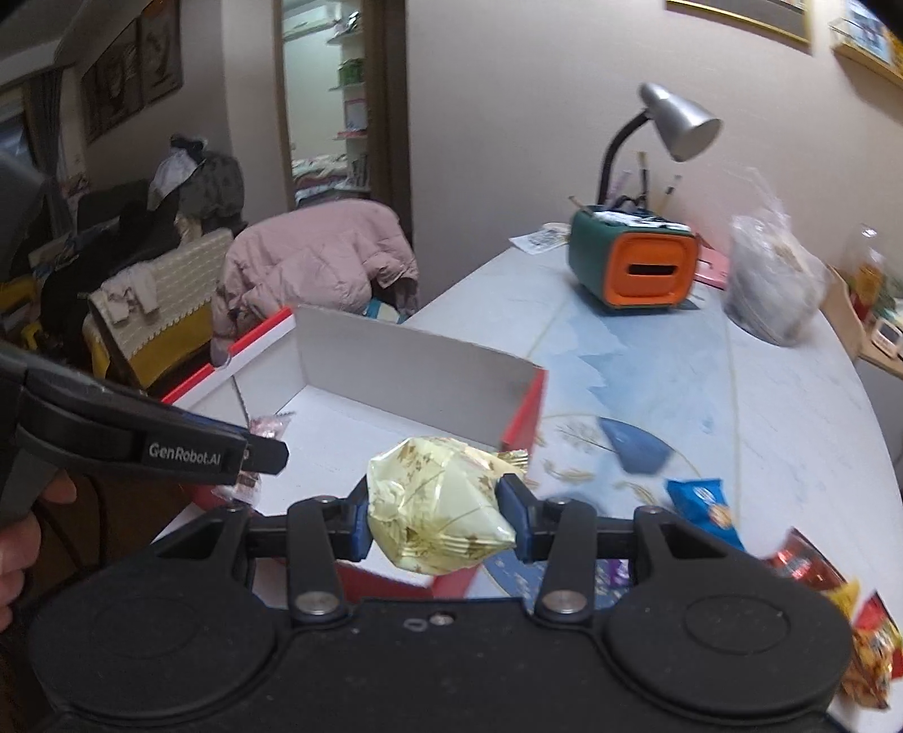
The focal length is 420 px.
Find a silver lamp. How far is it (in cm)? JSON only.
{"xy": [688, 128], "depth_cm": 55.0}
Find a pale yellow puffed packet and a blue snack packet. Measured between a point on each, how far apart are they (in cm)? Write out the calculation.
Pale yellow puffed packet: at (434, 517), depth ≈ 11.2 cm
Blue snack packet: at (697, 499), depth ≈ 30.6 cm
Difference across the image ≈ 23.2 cm
Depth difference = 30.6 - 11.2 = 19.4 cm
Total distance = √(difference across the image² + depth difference²) = √(23.2² + 19.4²) = 30.2 cm
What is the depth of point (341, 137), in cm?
273.8
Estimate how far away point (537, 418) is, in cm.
34.7
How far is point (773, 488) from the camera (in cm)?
34.0
